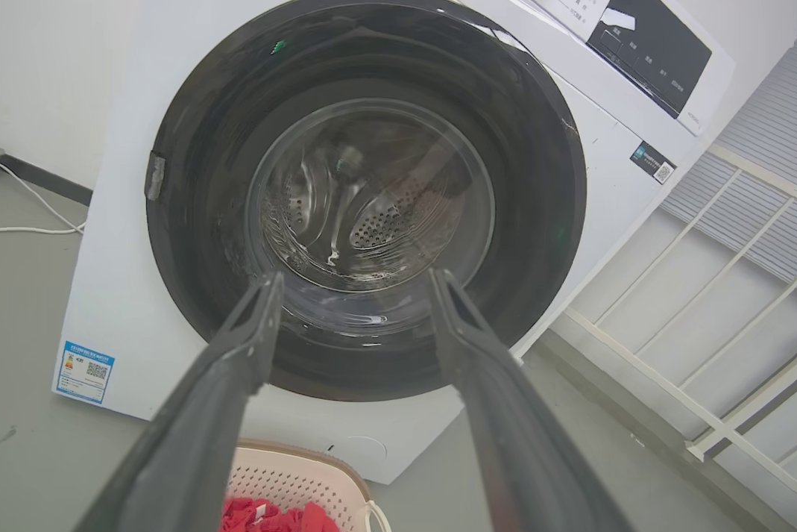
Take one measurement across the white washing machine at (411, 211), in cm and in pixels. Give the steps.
Real size ≈ 61.8 cm
Opposite edges: (108, 130), (602, 263)
Size in pixels = √((602 - 108)² + (263 - 130)²) = 512 px
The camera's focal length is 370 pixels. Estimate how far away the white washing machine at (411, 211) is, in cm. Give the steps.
Depth = focal length × real size / size in pixels = 370 × 61.8 / 512 = 44.7 cm
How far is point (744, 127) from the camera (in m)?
1.317
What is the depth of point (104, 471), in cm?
52.5
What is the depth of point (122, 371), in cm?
53.3
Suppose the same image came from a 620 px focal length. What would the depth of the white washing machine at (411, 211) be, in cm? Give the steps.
Depth = focal length × real size / size in pixels = 620 × 61.8 / 512 = 74.8 cm
